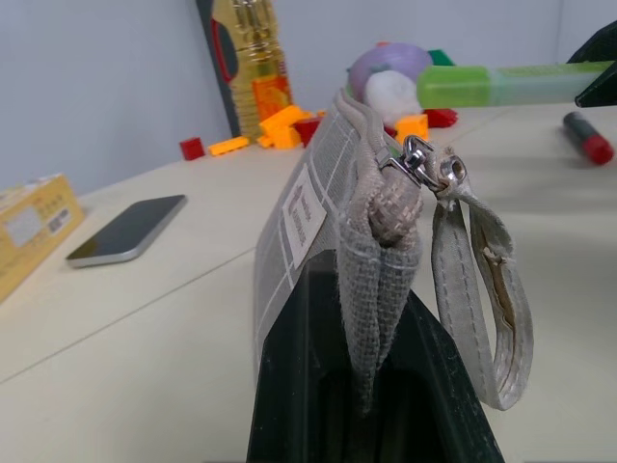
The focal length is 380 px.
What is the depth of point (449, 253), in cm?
8.6
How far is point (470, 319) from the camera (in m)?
0.091
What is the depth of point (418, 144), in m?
0.078
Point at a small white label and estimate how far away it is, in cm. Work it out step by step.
Location: (24, 226)
Endpoints: (17, 215), (32, 237)
Size in pixels = sqrt((32 - 17)^2 + (237 - 215)^2) = 27 px
Physical size ≈ 2.3 cm
Distance from the camera = focal length * physical size / size in pixels = 380 * 2.3 / 27 = 32.4 cm
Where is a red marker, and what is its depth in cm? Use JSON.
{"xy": [585, 137], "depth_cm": 34.0}
